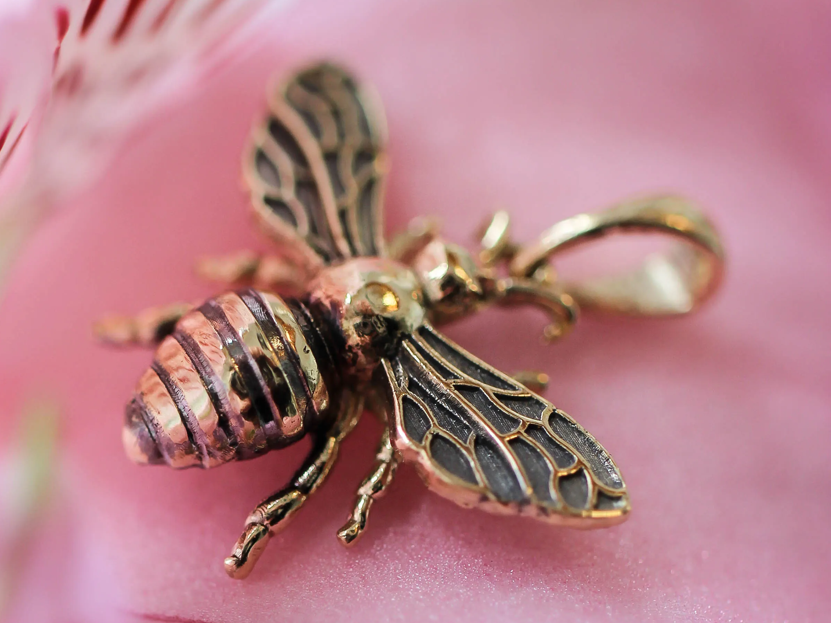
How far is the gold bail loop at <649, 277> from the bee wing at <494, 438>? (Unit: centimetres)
1.5 centimeters
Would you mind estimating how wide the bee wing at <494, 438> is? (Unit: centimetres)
0.5 centimeters
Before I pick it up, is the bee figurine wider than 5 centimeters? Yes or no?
no
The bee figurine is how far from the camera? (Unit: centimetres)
9.5 centimeters
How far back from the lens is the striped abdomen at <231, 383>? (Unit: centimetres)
9.0 centimeters
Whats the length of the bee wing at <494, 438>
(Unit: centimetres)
1.1 centimeters
